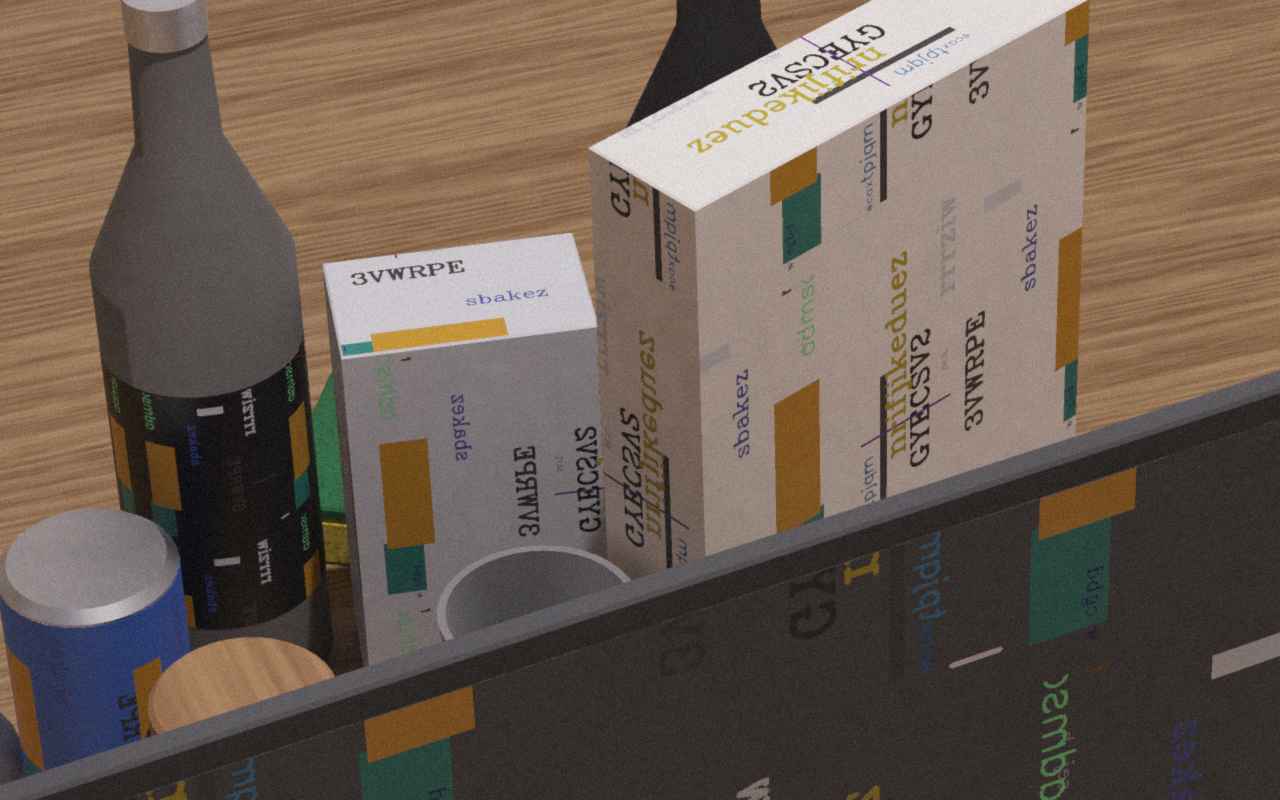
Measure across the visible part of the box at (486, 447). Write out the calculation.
Actual size ≈ 9.8 cm
Opposite edges: (340, 461), (601, 437)
Size in pixels = √((601 - 340)² + (461 - 437)²) = 262 px
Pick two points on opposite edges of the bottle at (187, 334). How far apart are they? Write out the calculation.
Actual size ≈ 7.5 cm
Opposite edges: (99, 343), (302, 323)
Size in pixels = √((302 - 99)² + (343 - 323)²) = 204 px
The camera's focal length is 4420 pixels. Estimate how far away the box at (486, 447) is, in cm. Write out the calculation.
Depth = focal length × actual size / size in pixels = 4420 × 9.8 / 262 = 165.3 cm
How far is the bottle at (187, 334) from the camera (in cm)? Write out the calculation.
Depth = focal length × actual size / size in pixels = 4420 × 7.5 / 204 = 162.5 cm
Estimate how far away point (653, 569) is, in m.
1.590
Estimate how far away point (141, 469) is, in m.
1.645
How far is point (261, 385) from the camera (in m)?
1.622
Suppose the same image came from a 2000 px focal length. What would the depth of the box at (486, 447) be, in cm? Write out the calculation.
Depth = focal length × actual size / size in pixels = 2000 × 9.8 / 262 = 74.8 cm
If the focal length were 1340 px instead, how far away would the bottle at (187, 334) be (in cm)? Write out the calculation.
Depth = focal length × actual size / size in pixels = 1340 × 7.5 / 204 = 49.3 cm
